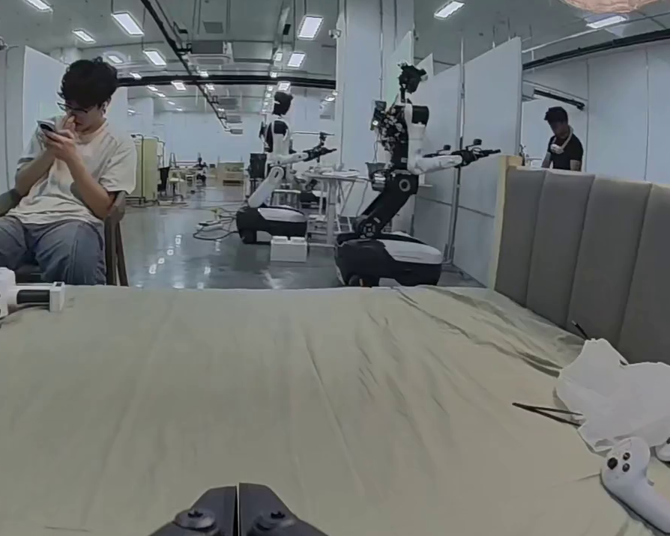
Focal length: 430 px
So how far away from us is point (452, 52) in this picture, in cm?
682.7 centimetres
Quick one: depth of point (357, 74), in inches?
223.6 inches
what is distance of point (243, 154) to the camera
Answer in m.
7.201 metres
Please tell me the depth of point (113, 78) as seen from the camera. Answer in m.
1.401 metres
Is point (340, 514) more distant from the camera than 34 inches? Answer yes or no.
no
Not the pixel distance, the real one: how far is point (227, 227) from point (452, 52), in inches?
202.1 inches
